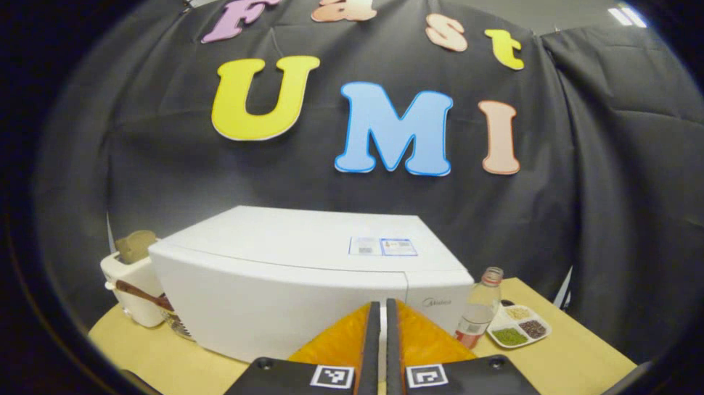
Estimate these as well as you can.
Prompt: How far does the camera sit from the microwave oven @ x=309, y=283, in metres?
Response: Around 0.215 m

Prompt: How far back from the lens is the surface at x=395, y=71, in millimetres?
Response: Around 684 mm

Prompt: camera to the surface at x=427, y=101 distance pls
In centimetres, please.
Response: Around 68.7 cm

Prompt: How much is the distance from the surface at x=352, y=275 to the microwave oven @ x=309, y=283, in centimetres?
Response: Around 4.6 cm

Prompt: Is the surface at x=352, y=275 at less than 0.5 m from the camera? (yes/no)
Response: Yes

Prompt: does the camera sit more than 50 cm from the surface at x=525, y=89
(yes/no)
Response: Yes

